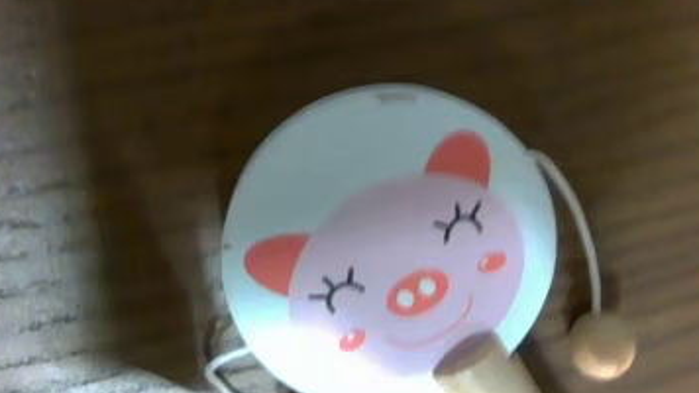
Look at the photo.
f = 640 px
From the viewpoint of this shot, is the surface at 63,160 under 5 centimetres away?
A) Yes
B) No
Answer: B
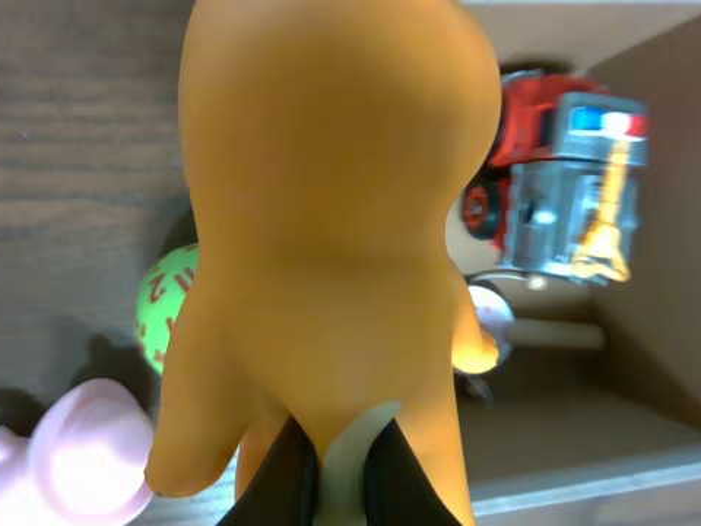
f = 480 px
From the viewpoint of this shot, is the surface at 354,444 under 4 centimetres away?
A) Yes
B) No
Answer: B
